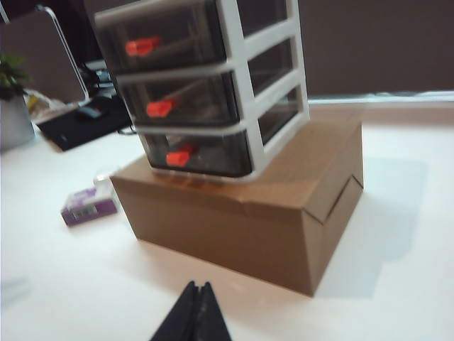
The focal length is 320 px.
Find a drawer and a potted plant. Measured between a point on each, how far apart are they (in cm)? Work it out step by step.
Drawer: pixel (215, 155), depth: about 29.5 cm
Potted plant: pixel (16, 129), depth: about 92.6 cm
Difference across the image: about 60.7 cm
Depth difference = 92.6 - 29.5 = 63.1 cm
Total distance = sqrt(difference across the image^2 + depth difference^2) = sqrt(60.7^2 + 63.1^2) = 87.6 cm
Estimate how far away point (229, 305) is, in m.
0.291
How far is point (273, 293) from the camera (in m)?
0.293
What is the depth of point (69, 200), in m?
0.484
